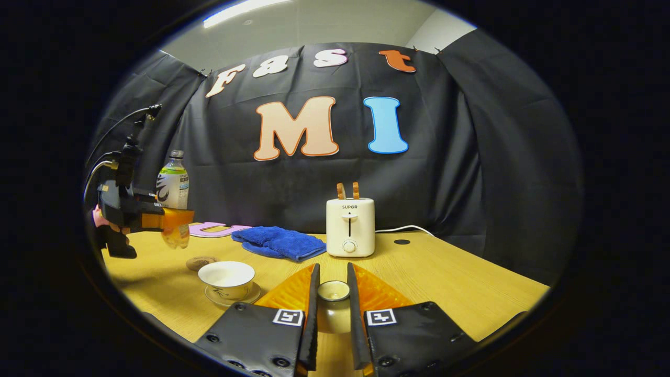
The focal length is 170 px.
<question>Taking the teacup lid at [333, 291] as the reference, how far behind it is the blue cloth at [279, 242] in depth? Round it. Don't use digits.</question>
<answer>Thirty-five centimetres.</answer>
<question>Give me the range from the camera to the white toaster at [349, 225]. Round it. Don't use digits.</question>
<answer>Forty-two centimetres.</answer>
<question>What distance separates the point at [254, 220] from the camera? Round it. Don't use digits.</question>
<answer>Seventy-nine centimetres.</answer>
